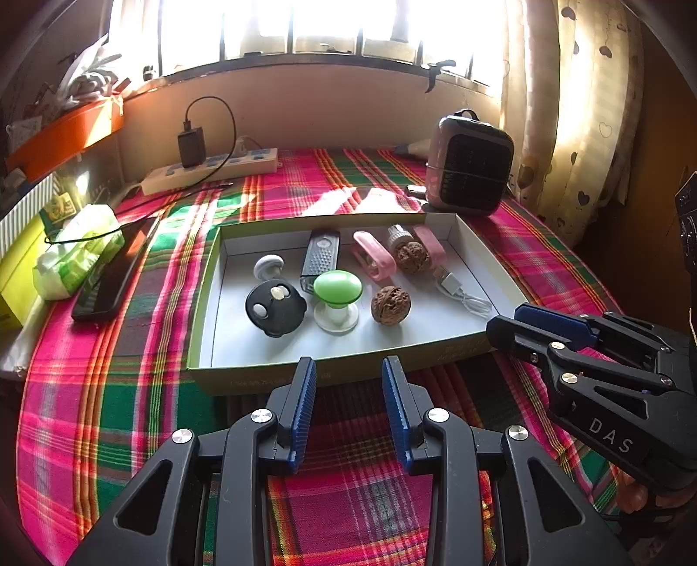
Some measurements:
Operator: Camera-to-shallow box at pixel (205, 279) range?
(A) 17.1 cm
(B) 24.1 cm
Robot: (A)
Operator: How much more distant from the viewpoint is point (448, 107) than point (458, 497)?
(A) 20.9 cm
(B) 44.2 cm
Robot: (B)
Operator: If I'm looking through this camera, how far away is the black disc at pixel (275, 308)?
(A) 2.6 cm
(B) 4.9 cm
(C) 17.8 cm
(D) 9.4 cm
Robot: (C)
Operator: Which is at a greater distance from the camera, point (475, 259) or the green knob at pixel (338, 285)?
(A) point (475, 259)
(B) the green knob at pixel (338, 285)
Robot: (A)
